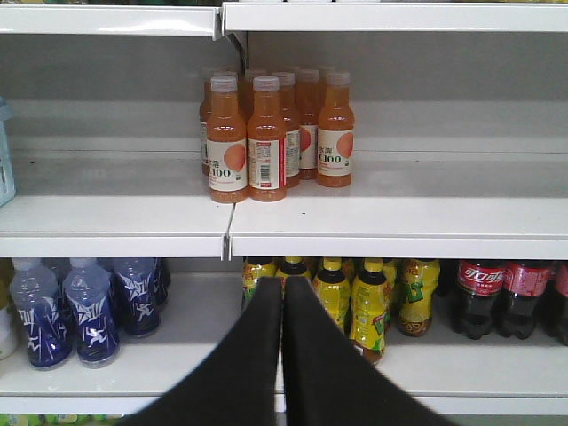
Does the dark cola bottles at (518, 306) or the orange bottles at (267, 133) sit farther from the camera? the dark cola bottles
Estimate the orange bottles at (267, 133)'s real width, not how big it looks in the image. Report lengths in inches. 2.4in
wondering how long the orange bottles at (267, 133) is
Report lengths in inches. 7.9in
